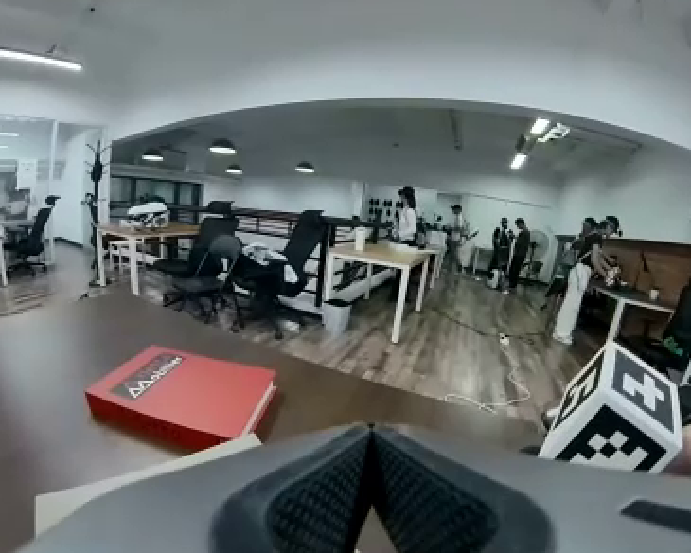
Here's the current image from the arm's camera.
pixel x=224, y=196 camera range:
5.39 m
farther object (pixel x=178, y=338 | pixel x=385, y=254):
pixel x=385, y=254
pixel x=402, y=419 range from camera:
0.42 m
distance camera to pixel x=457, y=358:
2.23 m
